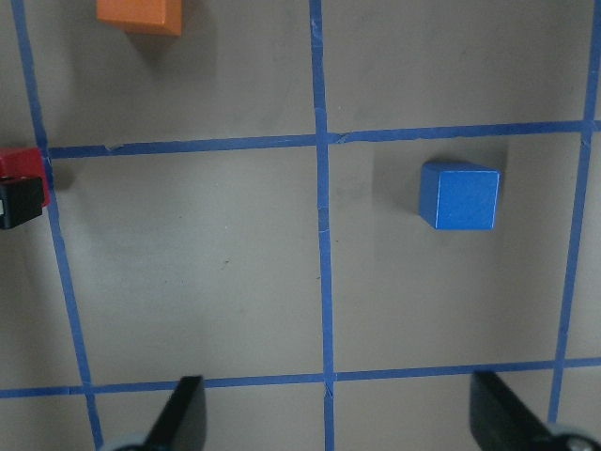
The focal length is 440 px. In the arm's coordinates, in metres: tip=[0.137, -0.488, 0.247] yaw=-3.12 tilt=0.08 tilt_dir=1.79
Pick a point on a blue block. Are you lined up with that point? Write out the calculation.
Blue block: at (460, 192)
Spot straight below the gripper: (311, 236)
Error right in the image ≈ 0.118 m
Error up in the image ≈ 0.043 m
Image right, in the arm's axes = (cos(yaw), sin(yaw)) = (cos(-3.12), sin(-3.12)) = (-1.000, -0.022)
Image up, in the arm's axes = (-sin(yaw), cos(yaw)) = (0.022, -1.000)
Move = error right × image right + error up × image up = 0.118 × (-1.000, -0.022) + 0.043 × (0.022, -1.000) = (-0.117, -0.046) m
Goal = tip + move = (0.137, -0.488) + (-0.117, -0.046) = (0.020, -0.534) m
Length of the move = √((-0.117)² + (-0.046)²) = 0.126 m
Lined up (within 0.02 m)? 0.126 ≥ 0.02, so no
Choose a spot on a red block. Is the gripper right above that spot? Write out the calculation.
Red block: at (17, 162)
Spot straight below the gripper: (311, 236)
Error right in the image ≈ -0.232 m
Error up in the image ≈ 0.078 m
Image right, in the arm's axes = (cos(yaw), sin(yaw)) = (cos(-3.12), sin(-3.12)) = (-1.000, -0.022)
Image up, in the arm's axes = (-sin(yaw), cos(yaw)) = (0.022, -1.000)
Move = error right × image right + error up × image up = -0.232 × (-1.000, -0.022) + 0.078 × (0.022, -1.000) = (0.234, -0.073) m
Goal = tip + move = (0.137, -0.488) + (0.234, -0.073) = (0.371, -0.561) m
Length of the move = √(0.234² + (-0.073)²) = 0.245 m
Lined up (within 0.02 m)? 0.245 ≥ 0.02, so no
